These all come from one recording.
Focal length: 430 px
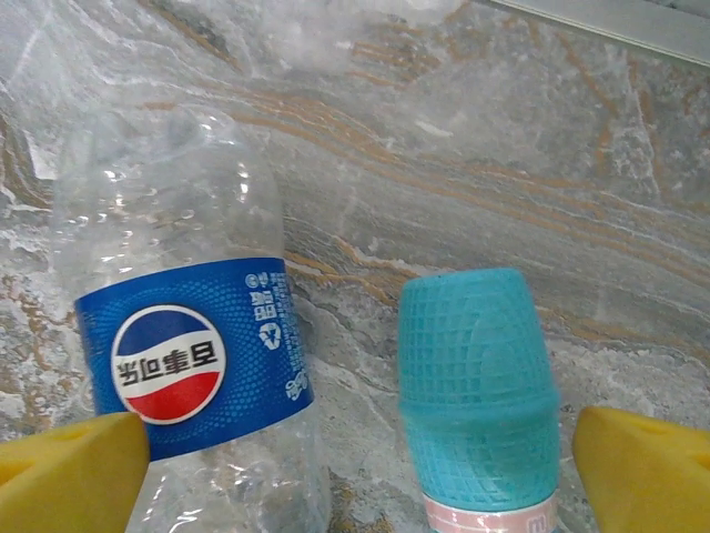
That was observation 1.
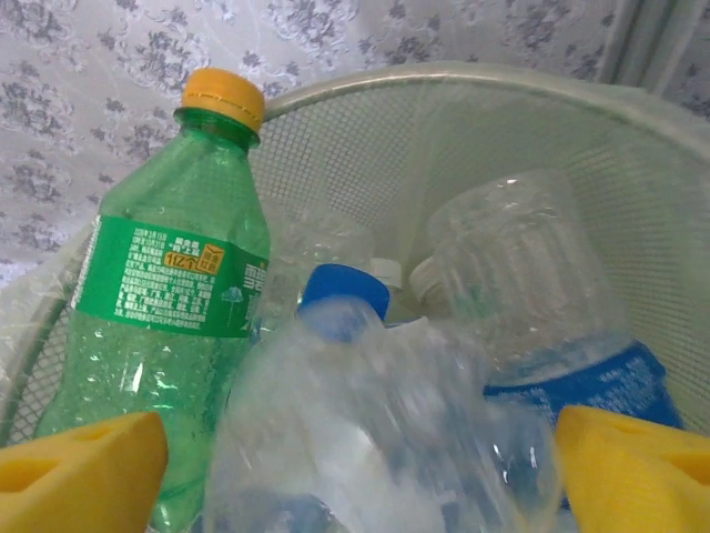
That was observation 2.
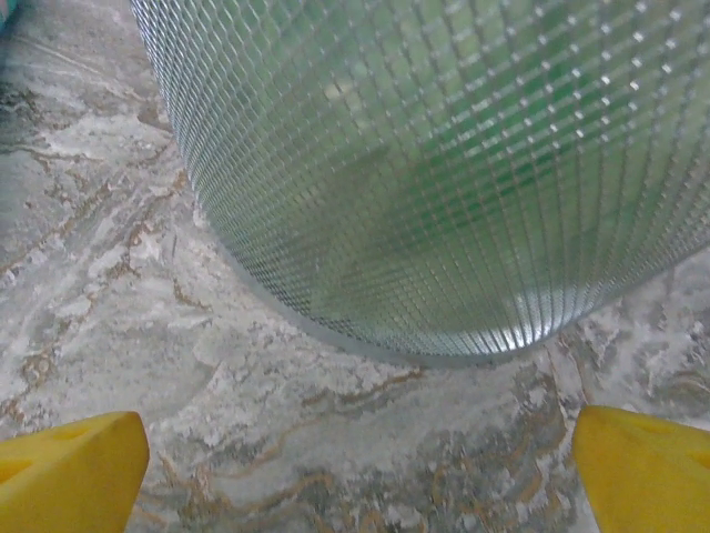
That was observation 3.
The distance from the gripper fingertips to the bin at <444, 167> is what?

5.8 cm.

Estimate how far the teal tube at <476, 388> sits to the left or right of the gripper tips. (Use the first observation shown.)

2.9 cm to the right.

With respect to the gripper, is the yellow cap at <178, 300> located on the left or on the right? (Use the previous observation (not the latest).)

Left.

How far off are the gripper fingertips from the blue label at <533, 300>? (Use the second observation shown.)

10.0 cm.

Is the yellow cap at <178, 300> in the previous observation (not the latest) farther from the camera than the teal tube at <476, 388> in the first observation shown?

Yep.

